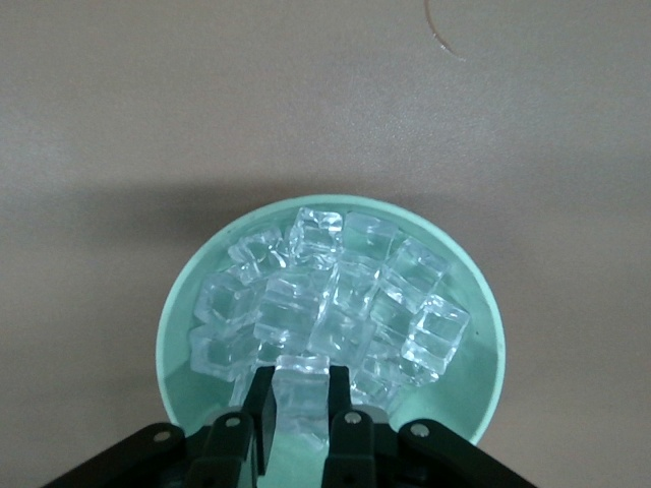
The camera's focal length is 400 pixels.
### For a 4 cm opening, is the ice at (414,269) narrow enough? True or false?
true

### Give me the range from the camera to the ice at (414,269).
approx. 16.0 cm

